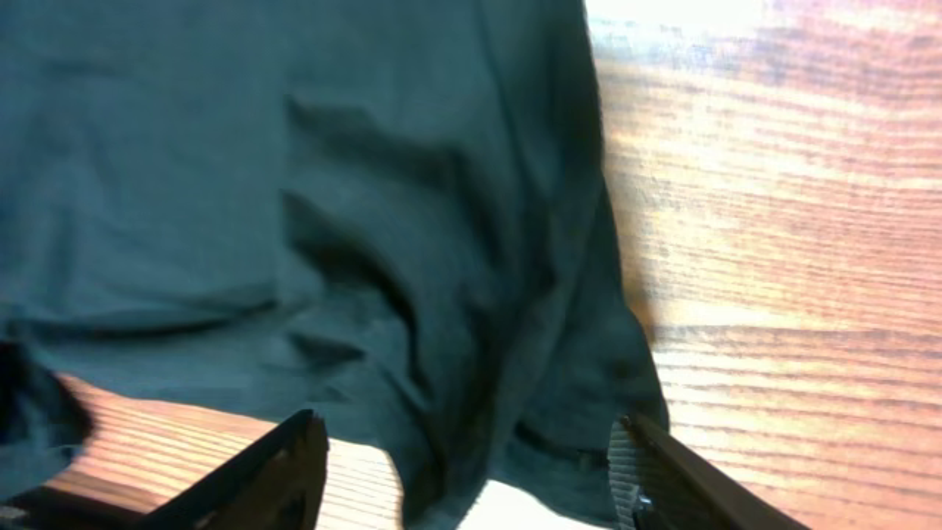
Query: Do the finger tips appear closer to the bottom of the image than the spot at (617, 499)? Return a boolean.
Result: False
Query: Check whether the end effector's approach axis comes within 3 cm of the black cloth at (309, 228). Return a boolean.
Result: False
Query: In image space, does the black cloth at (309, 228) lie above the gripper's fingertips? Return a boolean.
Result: True
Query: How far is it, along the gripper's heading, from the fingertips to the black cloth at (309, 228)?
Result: 10.9 cm
